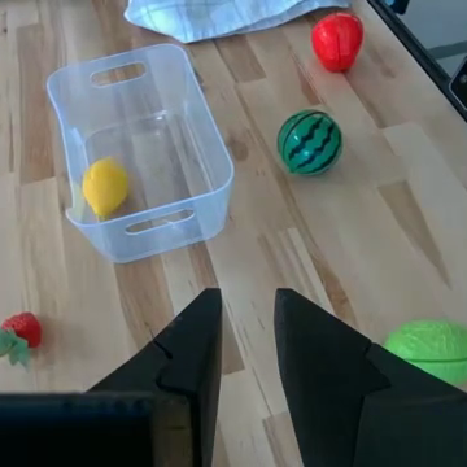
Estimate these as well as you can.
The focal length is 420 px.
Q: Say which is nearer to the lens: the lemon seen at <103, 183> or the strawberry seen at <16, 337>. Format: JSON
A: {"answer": "strawberry"}
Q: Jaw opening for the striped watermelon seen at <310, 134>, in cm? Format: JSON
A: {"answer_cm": 6.0}
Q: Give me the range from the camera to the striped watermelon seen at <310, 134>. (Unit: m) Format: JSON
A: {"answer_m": 0.394}
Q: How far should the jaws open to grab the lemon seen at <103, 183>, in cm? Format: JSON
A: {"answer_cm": 4.5}
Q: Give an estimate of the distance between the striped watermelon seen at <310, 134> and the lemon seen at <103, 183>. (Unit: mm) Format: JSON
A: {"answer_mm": 200}
